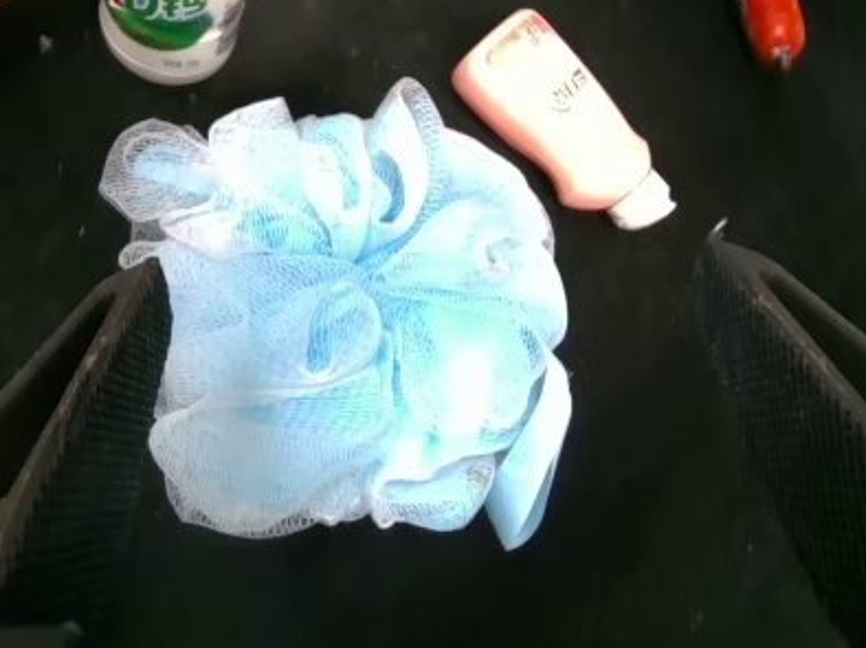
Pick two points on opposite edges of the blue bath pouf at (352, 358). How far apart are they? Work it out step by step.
Actual size ~ 11.7 cm
Edge pixels: (312, 116), (380, 526)
Size in the image = sqrt((380 - 312)**2 + (526 - 116)**2) = 416 px
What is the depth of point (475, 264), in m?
0.181
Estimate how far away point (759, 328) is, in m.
0.097
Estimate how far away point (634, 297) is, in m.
0.332
